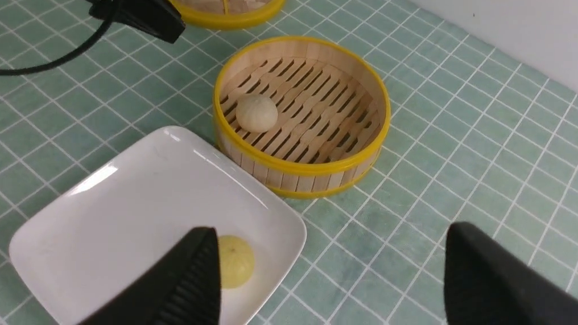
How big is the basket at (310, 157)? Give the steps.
Real size ~ 22.7 cm
Edge pixels: (228, 62), (373, 164)
Size in the image = sqrt((373 - 228)**2 + (164 - 62)**2) = 177 px
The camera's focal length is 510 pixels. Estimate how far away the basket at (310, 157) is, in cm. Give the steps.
Distance = focal length * real size / size in the image = 510 * 22.7 / 177 = 65.4 cm
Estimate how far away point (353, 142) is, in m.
0.657
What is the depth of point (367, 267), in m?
0.582
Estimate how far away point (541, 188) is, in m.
0.685
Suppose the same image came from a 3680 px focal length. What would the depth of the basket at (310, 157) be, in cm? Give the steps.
Distance = focal length * real size / size in the image = 3680 * 22.7 / 177 = 472.0 cm
